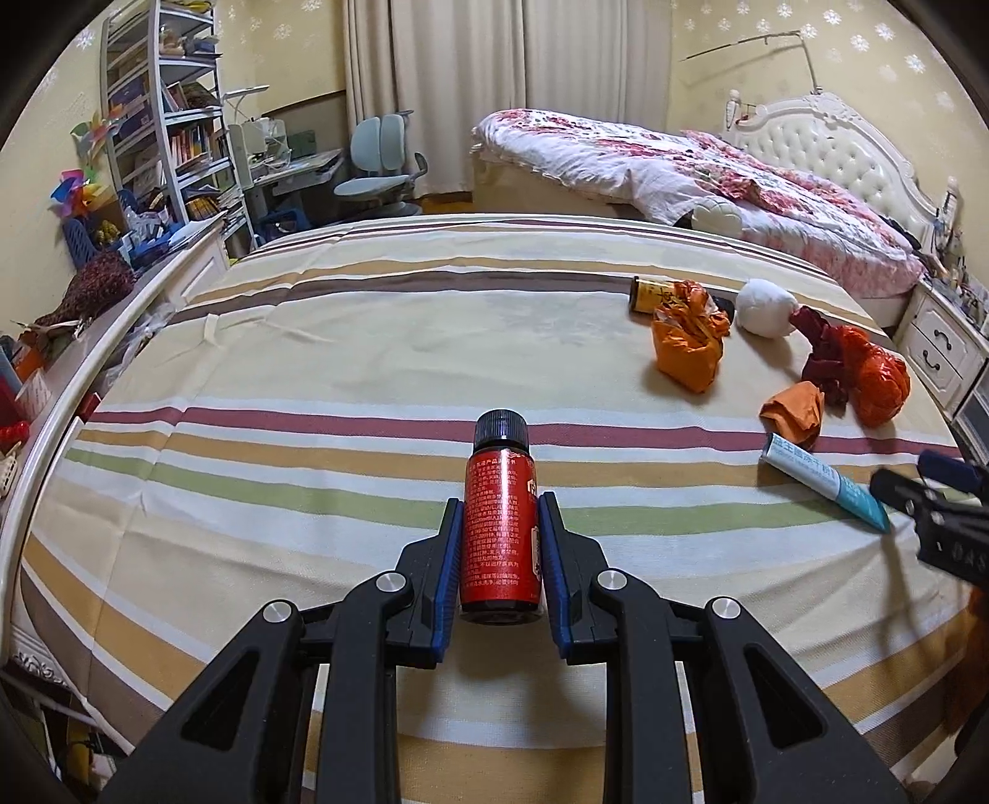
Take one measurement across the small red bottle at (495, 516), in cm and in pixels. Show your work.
Real size ≈ 2.1 cm
Opposite edges: (463, 516), (538, 516)
Size in pixels = 538 − 463 = 75 px
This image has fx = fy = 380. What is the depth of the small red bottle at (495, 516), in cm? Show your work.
Depth = focal length × real size / size in pixels = 380 × 2.1 / 75 = 10.6 cm
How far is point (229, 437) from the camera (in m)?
0.161
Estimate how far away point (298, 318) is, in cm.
23.7
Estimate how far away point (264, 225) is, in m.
1.447
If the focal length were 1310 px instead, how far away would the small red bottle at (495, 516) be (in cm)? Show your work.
Depth = focal length × real size / size in pixels = 1310 × 2.1 / 75 = 36.7 cm
